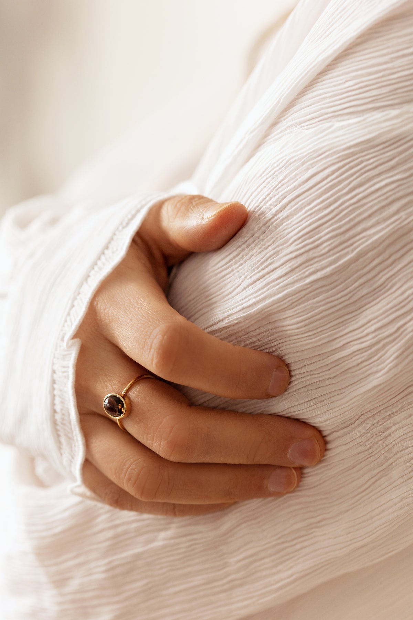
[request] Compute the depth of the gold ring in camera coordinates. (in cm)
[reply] 23.2 centimeters
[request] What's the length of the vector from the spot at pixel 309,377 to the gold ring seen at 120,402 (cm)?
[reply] 6.5 centimeters
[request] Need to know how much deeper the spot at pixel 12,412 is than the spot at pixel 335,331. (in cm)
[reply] 7.2 centimeters
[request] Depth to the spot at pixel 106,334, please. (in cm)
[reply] 24.2 centimeters
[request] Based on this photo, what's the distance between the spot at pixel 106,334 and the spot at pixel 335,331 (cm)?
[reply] 8.4 centimeters
